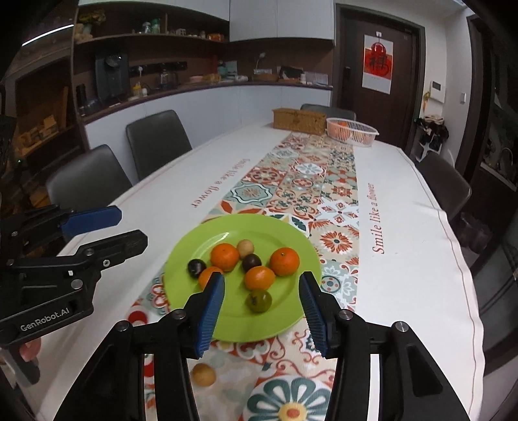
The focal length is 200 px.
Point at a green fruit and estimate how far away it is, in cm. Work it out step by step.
Position in the image: (258, 300)
Opposite edges: (245, 302), (272, 302)
Size in pixels = 272 − 245 = 27 px
Actual size ≈ 3.2 cm
Depth = focal length × actual size / size in pixels = 200 × 3.2 / 27 = 23.7 cm
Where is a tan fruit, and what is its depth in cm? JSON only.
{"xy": [203, 374], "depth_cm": 15.2}
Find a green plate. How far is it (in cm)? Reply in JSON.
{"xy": [285, 324], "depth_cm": 20.4}
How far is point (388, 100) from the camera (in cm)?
157.5
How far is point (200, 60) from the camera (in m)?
1.525
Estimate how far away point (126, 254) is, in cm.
11.4
